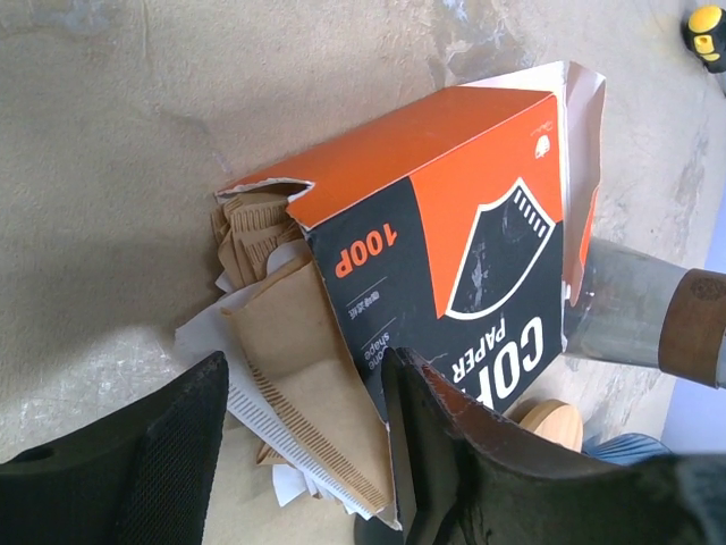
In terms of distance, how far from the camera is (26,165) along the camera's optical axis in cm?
12.5

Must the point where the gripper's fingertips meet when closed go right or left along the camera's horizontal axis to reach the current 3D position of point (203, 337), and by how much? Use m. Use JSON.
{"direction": "left", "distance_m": 0.031}

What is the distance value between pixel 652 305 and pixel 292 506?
24.0cm

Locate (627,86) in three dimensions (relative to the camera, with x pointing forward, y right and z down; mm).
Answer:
(368, 195, -137)

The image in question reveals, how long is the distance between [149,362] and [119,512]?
9.9 cm

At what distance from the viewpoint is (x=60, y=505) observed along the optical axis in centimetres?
5.3

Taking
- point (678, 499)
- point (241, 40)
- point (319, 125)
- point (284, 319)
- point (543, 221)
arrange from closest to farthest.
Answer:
point (678, 499)
point (284, 319)
point (241, 40)
point (319, 125)
point (543, 221)

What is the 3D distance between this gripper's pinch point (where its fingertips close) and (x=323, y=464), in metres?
0.040

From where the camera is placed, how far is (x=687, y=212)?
0.542 m

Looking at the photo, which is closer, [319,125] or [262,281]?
[262,281]

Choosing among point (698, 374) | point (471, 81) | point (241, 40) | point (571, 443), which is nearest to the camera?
point (241, 40)

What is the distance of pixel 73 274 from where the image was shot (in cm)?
13.9

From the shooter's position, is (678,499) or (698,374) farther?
(698,374)

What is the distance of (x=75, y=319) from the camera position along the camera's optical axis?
0.465 feet

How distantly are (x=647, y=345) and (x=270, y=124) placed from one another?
0.873ft

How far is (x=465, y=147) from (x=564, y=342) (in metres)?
0.140

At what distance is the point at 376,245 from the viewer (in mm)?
146

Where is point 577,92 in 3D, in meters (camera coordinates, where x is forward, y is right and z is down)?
(0.216, 0.093, -0.078)

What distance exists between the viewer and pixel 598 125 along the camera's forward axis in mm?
223

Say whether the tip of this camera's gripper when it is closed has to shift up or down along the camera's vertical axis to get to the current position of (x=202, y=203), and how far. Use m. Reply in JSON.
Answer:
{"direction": "up", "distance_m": 0.049}

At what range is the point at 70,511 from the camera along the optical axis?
2.19 inches

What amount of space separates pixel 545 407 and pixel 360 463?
0.731ft

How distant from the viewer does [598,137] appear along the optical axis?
22.5 cm

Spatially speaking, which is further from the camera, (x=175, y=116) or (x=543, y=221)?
(x=543, y=221)

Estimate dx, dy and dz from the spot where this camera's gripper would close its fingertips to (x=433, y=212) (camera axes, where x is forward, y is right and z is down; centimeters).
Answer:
(1.3, 3.8, -4.5)

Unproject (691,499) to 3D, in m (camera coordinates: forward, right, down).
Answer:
(0.034, 0.023, 0.016)

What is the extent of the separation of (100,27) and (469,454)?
14.2 centimetres
